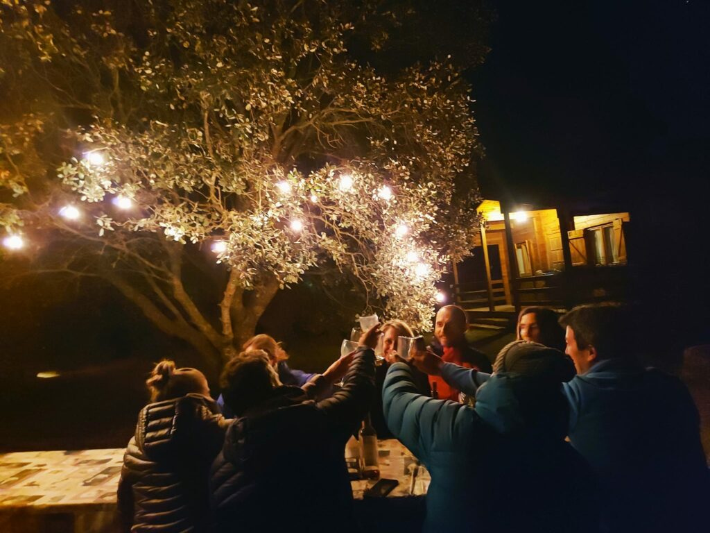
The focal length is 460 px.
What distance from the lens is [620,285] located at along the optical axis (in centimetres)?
1110

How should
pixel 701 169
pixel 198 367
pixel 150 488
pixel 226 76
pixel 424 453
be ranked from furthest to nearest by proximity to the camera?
pixel 198 367 > pixel 701 169 > pixel 226 76 > pixel 150 488 > pixel 424 453

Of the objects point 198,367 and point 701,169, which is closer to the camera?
point 701,169

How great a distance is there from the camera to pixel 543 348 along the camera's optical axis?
1960 mm

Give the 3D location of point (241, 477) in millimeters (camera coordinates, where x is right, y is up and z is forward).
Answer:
(-520, -968, 2090)

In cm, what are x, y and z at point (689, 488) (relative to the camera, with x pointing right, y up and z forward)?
(156, -104, 213)

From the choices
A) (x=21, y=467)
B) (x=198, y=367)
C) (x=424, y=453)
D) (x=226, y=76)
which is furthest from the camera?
(x=198, y=367)

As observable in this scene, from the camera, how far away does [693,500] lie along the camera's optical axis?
2123 mm

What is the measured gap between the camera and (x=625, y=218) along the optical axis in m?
11.8

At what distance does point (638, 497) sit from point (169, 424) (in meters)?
2.33

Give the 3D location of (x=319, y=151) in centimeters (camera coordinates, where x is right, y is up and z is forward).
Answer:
(-53, 174, 689)

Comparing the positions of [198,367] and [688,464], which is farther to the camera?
[198,367]

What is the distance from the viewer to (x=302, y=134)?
21.5 ft

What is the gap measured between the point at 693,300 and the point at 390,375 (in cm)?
1080

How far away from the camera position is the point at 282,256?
17.3ft

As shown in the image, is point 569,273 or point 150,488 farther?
point 569,273

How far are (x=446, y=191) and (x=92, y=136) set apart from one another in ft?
14.3

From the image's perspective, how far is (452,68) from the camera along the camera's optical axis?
6480mm

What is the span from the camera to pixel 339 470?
2.24 meters

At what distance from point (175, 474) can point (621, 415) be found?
7.48ft

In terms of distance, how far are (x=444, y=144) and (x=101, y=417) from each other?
29.7 feet

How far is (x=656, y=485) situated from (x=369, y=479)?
1.68 meters

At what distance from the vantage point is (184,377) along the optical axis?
2600 mm
